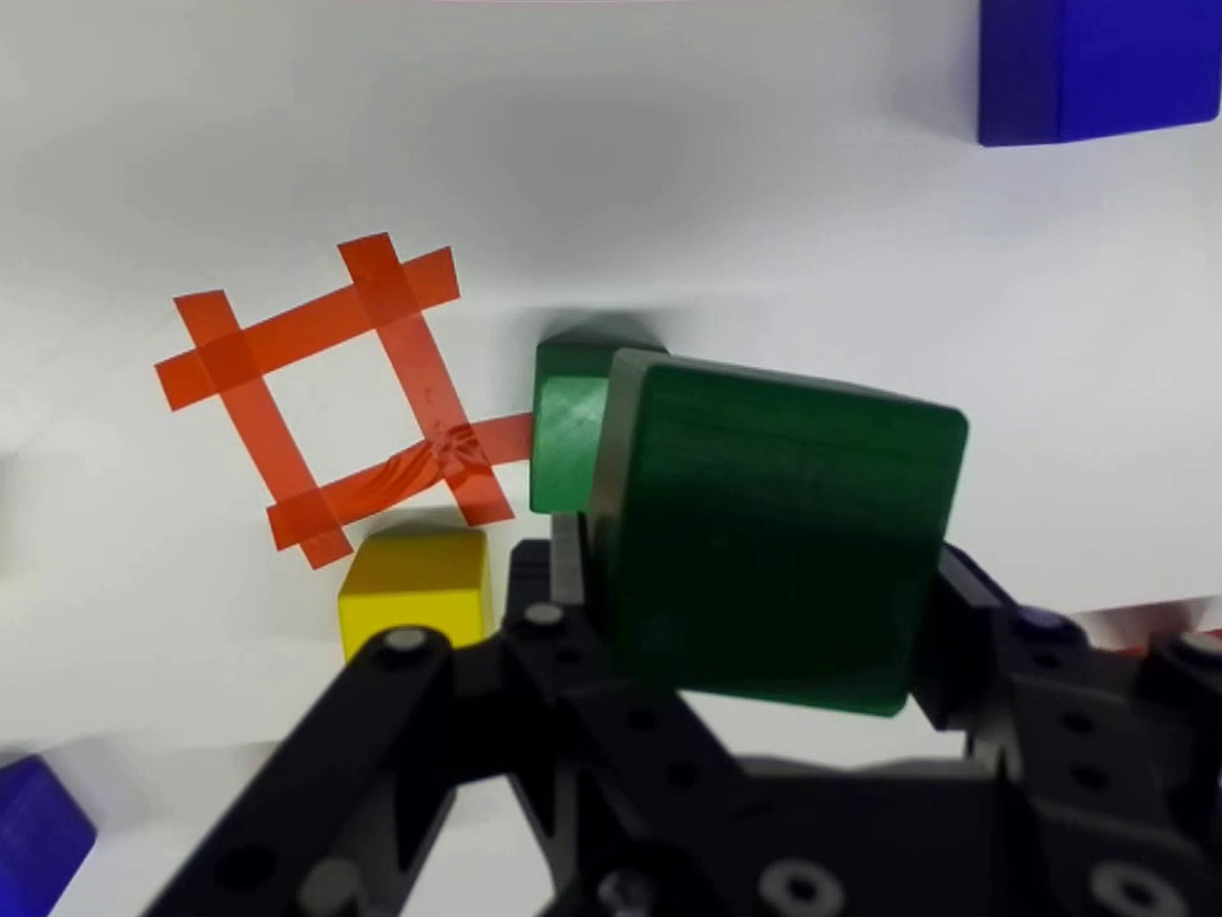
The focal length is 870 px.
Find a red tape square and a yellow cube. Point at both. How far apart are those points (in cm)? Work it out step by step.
Red tape square: pixel (424, 382), depth ≈ 32.6 cm
Yellow cube: pixel (416, 587), depth ≈ 30.1 cm
Difference in the image plane ≈ 7.3 cm
Depth difference = 32.6 - 30.1 = 2.5 cm
Straight-line distance = √(difference in the image plane² + depth difference²) = √(7.3² + 2.5²) = 7.7 cm
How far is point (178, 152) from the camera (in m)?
0.298
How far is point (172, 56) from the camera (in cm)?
28.9
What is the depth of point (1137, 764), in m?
0.085
